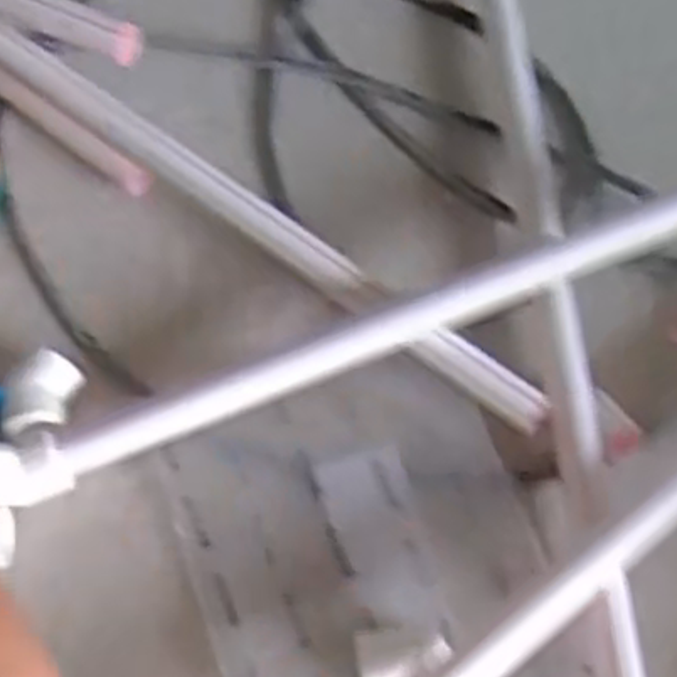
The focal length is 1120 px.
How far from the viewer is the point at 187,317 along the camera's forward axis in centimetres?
58.6

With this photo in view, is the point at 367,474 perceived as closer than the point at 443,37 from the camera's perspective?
Yes

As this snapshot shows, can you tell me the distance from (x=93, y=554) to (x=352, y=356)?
0.15 meters

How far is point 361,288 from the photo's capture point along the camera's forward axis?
0.56 meters

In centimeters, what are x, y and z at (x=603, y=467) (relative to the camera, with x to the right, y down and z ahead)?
(12.5, 6.1, 53.5)

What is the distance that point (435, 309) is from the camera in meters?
0.54

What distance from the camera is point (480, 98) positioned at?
2.193 feet

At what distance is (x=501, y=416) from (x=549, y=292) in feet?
0.21

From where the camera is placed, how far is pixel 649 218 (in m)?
0.54

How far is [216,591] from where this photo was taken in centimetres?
51.3

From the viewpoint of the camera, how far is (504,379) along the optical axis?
53.9cm

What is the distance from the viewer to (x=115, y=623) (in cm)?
49.8

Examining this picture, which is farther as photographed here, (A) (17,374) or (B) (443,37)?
(B) (443,37)

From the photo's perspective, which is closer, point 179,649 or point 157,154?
point 179,649

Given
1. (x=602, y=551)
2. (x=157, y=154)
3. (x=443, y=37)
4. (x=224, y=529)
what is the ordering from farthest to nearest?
(x=443, y=37), (x=157, y=154), (x=224, y=529), (x=602, y=551)

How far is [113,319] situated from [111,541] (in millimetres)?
124

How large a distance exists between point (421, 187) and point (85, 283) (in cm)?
19.2

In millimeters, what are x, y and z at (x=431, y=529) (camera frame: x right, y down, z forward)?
(44, 90, 527)

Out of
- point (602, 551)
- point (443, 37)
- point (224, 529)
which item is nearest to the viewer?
point (602, 551)

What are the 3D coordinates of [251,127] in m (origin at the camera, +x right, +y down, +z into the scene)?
(-0.050, -0.120, 0.658)

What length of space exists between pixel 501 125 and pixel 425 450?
0.22 metres

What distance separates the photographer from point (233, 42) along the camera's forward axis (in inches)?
26.88

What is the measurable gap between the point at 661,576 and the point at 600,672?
0.05 meters
